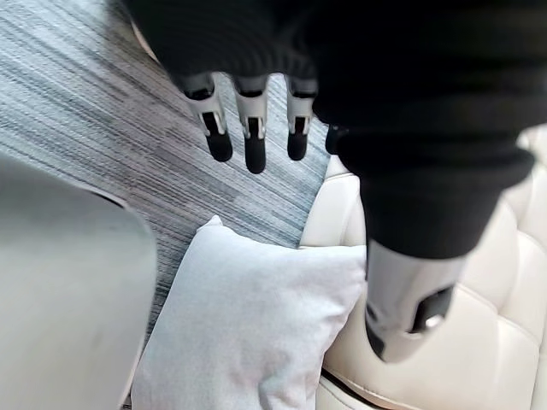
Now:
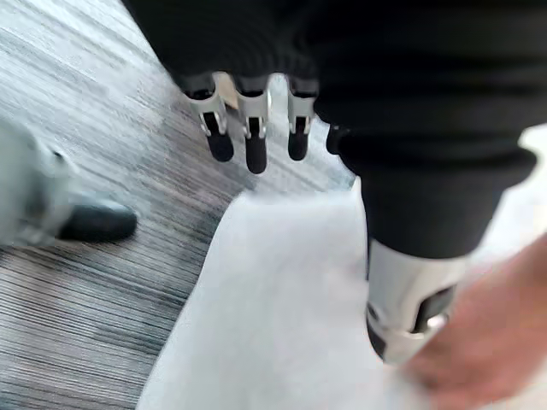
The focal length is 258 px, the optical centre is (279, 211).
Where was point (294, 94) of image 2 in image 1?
on the gripper
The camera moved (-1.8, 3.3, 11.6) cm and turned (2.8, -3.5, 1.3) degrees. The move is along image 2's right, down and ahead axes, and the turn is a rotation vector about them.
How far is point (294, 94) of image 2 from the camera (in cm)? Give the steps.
Match in image 1: it moves with the camera, so can't triangulate
Depth by eye ≈ 14.9 cm
